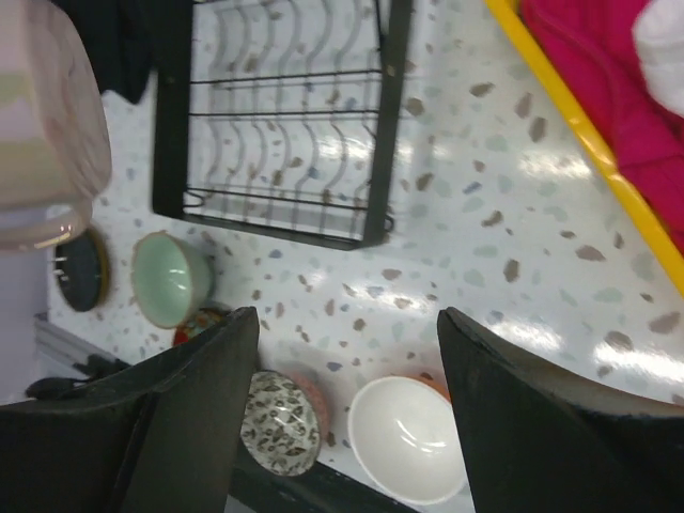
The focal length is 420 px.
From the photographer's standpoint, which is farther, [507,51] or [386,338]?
[386,338]

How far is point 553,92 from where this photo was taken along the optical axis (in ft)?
0.916

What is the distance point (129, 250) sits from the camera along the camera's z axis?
0.645m

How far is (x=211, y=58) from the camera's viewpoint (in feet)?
1.701

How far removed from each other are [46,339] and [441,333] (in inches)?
36.05

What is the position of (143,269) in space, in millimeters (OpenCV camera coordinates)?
(-270, 9, 545)

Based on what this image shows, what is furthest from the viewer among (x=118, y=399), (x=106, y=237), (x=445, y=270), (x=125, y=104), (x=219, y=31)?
(x=106, y=237)

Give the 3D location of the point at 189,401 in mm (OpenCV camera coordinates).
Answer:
(-33, 29, 86)

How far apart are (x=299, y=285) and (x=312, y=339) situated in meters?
0.063

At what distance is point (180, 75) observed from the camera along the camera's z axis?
1.600ft

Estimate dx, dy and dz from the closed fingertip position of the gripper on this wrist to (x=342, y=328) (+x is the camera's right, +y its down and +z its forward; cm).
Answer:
(-0.7, 5.4, 31.2)

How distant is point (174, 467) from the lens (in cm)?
7.9

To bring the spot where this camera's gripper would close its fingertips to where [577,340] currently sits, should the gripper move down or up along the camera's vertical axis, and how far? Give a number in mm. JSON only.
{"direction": "down", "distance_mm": 46}

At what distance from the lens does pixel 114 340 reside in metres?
0.692

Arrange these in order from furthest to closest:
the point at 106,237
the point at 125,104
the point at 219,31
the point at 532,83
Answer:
the point at 106,237 > the point at 125,104 > the point at 219,31 > the point at 532,83

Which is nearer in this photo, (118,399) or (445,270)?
(118,399)

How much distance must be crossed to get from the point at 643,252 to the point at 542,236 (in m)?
0.073

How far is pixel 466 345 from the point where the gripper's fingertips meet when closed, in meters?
0.049

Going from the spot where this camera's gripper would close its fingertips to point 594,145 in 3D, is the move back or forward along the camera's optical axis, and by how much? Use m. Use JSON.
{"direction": "forward", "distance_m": 0.121}

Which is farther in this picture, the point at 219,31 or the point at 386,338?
the point at 219,31

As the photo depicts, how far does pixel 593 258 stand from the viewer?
33.3 cm

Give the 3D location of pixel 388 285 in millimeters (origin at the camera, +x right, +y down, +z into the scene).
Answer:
(39, 23, 428)

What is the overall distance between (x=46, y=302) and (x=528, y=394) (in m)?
0.982

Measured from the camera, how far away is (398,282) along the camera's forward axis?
16.60 inches

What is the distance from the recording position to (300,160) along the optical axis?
46.6 cm

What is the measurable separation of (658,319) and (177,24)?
55.6cm

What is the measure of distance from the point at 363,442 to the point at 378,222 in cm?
21.2
